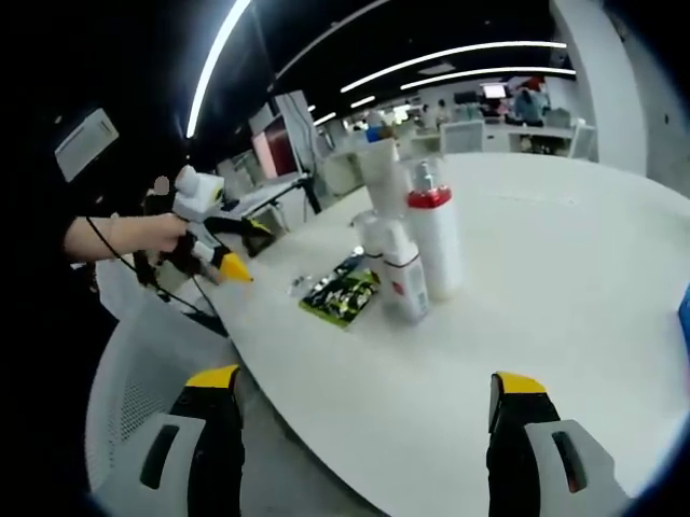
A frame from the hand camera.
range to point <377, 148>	206 millimetres
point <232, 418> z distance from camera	64 millimetres
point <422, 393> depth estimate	173 millimetres
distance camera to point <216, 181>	280 millimetres
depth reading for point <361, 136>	2883 millimetres
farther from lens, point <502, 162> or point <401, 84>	point <401, 84>
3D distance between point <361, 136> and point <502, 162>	2709 millimetres
